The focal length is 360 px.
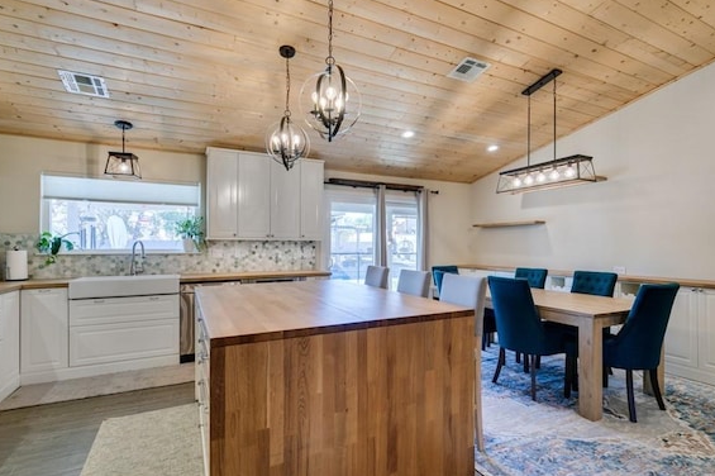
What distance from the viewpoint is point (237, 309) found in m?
1.97

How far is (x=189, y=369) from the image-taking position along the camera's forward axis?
3.78 m

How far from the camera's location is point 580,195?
461 cm

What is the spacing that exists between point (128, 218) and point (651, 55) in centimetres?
582

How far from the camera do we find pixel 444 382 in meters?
1.82

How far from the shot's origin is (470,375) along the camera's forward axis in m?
1.88

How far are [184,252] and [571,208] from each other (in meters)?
5.03

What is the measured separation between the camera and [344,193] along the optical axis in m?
5.43

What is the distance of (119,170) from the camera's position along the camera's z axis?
138 inches

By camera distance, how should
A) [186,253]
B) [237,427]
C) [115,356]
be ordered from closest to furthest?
[237,427] < [115,356] < [186,253]

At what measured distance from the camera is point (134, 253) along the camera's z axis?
4262 mm

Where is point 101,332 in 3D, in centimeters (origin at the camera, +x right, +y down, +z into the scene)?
(-247, 92, 362)

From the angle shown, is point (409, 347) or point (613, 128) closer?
point (409, 347)

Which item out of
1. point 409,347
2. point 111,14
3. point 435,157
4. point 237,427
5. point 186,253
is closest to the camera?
point 237,427

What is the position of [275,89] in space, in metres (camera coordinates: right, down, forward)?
(-0.77, -1.41, 3.48)

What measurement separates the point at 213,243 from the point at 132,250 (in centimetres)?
85

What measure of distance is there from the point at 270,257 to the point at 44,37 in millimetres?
2996

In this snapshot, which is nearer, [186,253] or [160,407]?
[160,407]

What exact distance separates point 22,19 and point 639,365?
5.00 metres

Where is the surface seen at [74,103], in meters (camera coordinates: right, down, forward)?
(-2.58, -1.23, 3.44)

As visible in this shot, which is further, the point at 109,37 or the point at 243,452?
the point at 109,37

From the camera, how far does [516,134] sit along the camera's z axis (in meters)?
4.77

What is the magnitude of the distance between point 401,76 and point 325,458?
3160 millimetres
